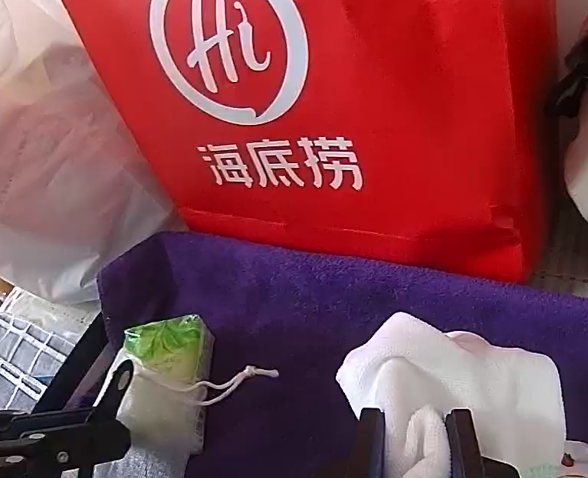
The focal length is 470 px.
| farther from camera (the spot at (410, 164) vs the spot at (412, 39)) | the spot at (410, 164) |
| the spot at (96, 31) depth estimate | 225 millimetres |
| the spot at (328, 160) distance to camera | 205 millimetres |
